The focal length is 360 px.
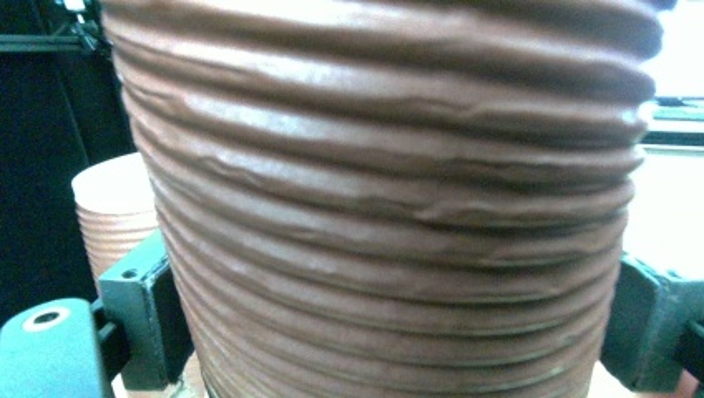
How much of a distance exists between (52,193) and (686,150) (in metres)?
1.992

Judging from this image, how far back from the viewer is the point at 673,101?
143.0 centimetres

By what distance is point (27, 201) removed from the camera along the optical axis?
37.70 inches

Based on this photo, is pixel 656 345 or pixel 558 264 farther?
pixel 656 345

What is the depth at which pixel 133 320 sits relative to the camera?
6.6 cm

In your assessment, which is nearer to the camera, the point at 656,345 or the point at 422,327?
the point at 422,327

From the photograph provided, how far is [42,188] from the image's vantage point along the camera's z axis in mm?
986

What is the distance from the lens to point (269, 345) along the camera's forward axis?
50 millimetres

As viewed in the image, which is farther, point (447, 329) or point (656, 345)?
point (656, 345)

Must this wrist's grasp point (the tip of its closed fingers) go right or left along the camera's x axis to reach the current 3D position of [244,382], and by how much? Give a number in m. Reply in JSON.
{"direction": "left", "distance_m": 0.025}

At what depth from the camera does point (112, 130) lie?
44.62 inches

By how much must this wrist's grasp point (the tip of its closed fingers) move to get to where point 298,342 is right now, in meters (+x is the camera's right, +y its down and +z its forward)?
(-0.016, 0.013, -0.064)

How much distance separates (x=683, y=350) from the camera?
6.9cm

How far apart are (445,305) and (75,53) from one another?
133.8cm

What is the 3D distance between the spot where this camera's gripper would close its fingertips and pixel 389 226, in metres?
0.070

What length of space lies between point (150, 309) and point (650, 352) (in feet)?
0.312

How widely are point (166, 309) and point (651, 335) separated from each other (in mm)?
93

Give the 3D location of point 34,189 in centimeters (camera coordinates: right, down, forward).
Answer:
(-85.9, -2.3, 97.1)

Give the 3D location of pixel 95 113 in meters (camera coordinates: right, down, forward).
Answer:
(-0.778, -0.259, 1.091)

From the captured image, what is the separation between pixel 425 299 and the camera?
4.5 centimetres

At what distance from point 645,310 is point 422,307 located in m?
0.053

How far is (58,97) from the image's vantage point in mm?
1008

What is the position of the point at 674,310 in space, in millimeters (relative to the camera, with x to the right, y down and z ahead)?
(61, 21, 67)

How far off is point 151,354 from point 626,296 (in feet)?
0.307
